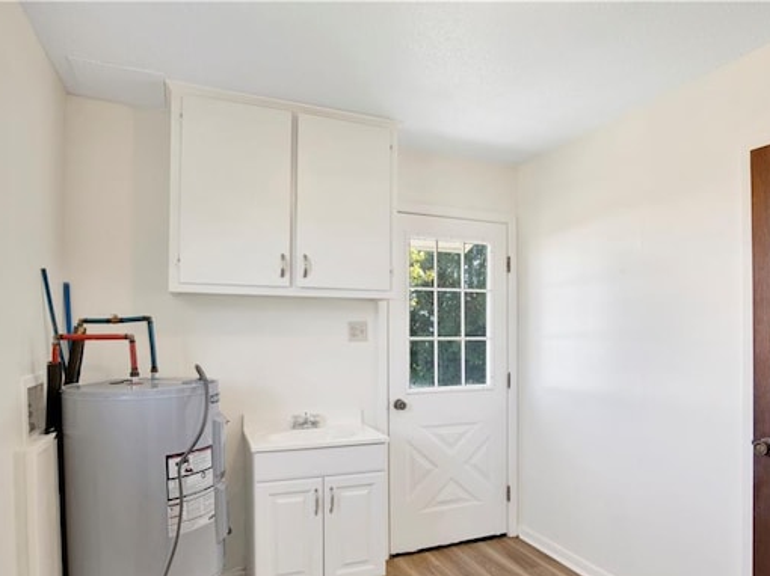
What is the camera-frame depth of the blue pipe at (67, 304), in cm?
236.5
